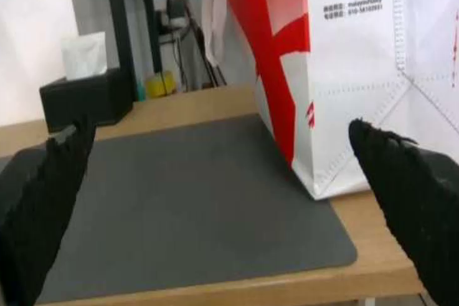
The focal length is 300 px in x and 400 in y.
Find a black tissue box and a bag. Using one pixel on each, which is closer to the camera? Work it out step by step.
Black tissue box: pixel (101, 97), depth ≈ 75.5 cm
Bag: pixel (362, 18), depth ≈ 31.6 cm
Compare the depths: 31.6 < 75.5
Answer: bag
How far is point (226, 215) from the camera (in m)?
0.38
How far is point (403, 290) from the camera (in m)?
0.29
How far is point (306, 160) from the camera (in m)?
0.36
